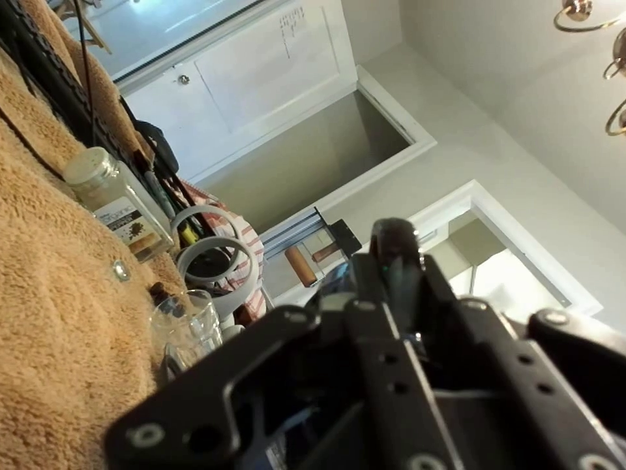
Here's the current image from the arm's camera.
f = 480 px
**Question:** Measure how far the mug at [395, 237] and the spot at [266, 307] are from each other.
**Answer:** 0.93 m

**Question:** What's the distance to the mug at [395, 237] from the camera position?
**Answer:** 0.16 m

**Question:** Which lies at the greater depth: the spot at [266, 307] or the spot at [401, 381]?
**Answer:** the spot at [266, 307]

**Question:** Between the spot at [492, 67] and the spot at [321, 140], what's closest to the camera?
**Answer:** the spot at [492, 67]

**Question:** From this vantage point, how far off is the spot at [591, 58]?
**Answer:** 2.58 m

**Question:** Please identify which of the spot at [159, 237] and the spot at [525, 294] is nearest the camera.
**Answer:** the spot at [159, 237]

**Question:** How far is the spot at [525, 294] to the spot at [591, 58]?
**Answer:** 1.79 m

